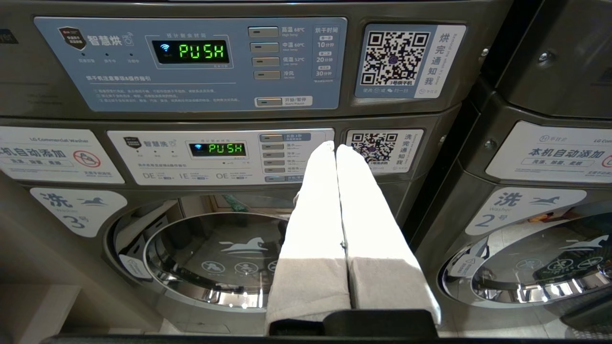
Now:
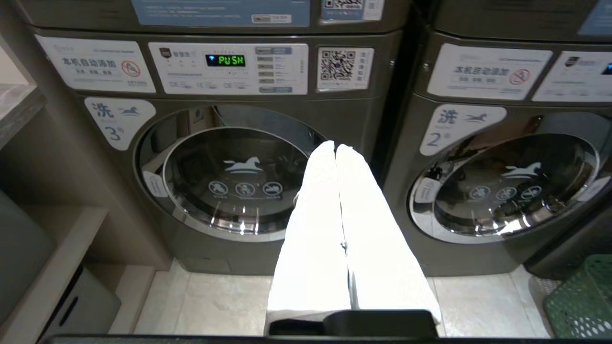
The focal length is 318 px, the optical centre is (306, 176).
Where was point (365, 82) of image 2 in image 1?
[406, 165]
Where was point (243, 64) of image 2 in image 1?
[242, 152]
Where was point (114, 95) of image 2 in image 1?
[69, 186]
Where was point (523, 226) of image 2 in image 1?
[574, 292]
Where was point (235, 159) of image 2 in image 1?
[234, 241]
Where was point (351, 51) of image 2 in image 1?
[392, 134]
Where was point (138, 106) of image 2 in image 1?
[103, 196]
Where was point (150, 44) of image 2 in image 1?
[110, 132]
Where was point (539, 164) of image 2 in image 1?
[607, 237]
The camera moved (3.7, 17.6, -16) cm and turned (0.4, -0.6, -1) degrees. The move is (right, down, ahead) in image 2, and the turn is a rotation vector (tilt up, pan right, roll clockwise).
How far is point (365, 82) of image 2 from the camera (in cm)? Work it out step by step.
Match in image 1: (406, 165)
Lens distortion: small
Without the rotation = (406, 165) rotated by (-0.4, 0.6, 1) degrees = (410, 169)
Parallax in y = 169 - 82 = 87 px
Pixels from centre = 169 - 176 = -7 px
Depth = (focal length * move down - pixels from centre * move ahead) / parallax = (318 * 17.6 - (-7) * (-16)) / 87 = (5596.8 - 112) / 87 = 5484.8 / 87 = 63.0 cm
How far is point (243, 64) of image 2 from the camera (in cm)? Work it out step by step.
Match in image 1: (242, 152)
Lens distortion: small
Without the rotation = (242, 152) rotated by (-0.4, 0.6, 1) degrees = (246, 153)
Parallax in y = 153 - 64 = 89 px
Pixels from centre = 153 - 176 = -23 px
Depth = (focal length * move down - pixels from centre * move ahead) / parallax = (318 * 17.6 - (-23) * (-16)) / 89 = (5596.8 - 368) / 89 = 5228.8 / 89 = 58.8 cm
